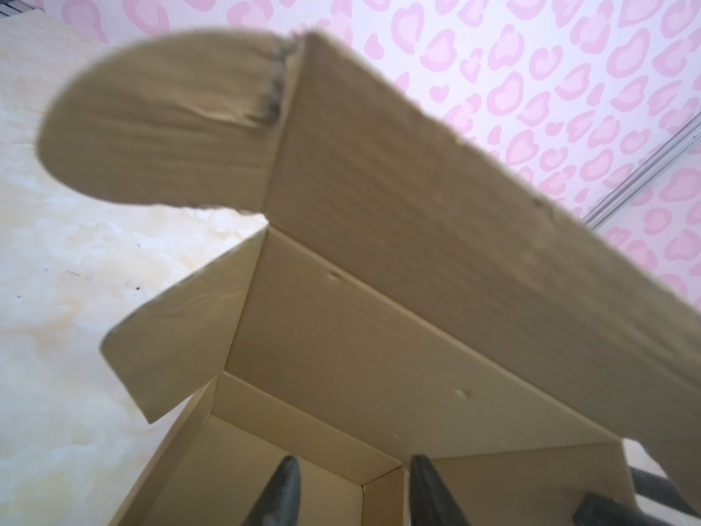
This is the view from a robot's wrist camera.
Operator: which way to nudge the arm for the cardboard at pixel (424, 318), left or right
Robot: Pretty sure it's right.
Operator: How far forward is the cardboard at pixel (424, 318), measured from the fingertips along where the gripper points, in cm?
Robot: Around 1.7cm forward.
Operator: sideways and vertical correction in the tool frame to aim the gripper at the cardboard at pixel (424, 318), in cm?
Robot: It's 2.0cm right and 3.9cm up.
